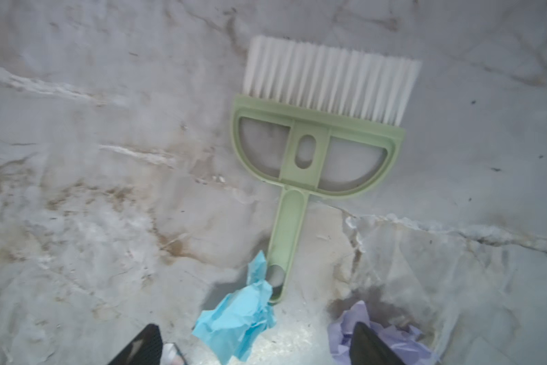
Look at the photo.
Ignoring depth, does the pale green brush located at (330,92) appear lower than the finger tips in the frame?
No.
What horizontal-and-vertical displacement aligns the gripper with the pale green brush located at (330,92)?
Needs 51 mm right and 80 mm up to point at the pale green brush.
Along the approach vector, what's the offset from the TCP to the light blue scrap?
I'd say 53 mm.
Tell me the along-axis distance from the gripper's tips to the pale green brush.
104 mm ahead.
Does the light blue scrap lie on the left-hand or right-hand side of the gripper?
The answer is left.
